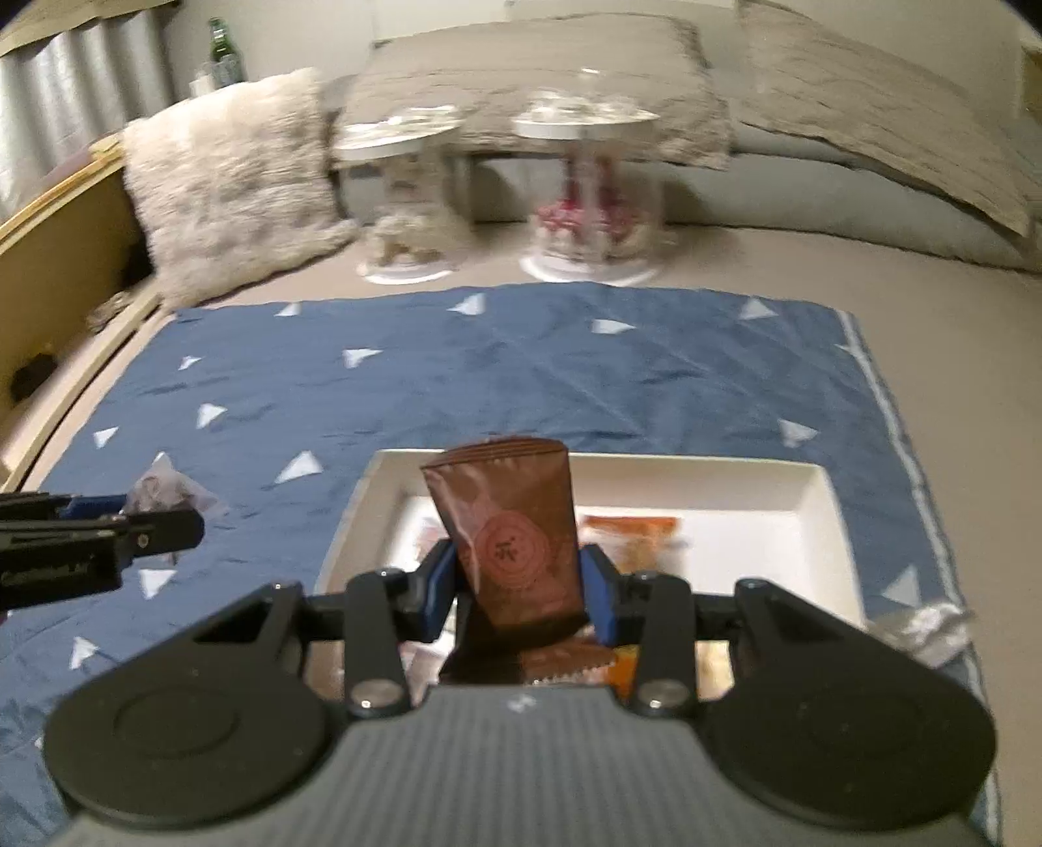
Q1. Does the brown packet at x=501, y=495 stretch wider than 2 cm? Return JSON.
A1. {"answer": true}

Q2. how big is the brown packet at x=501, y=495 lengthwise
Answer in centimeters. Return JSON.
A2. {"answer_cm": 5.9}

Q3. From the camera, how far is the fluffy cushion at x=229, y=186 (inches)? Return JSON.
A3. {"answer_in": 22.8}

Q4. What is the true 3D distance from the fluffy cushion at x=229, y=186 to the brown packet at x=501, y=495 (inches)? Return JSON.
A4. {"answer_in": 30.0}

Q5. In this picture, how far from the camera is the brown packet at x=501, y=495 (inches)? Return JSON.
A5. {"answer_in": 5.1}

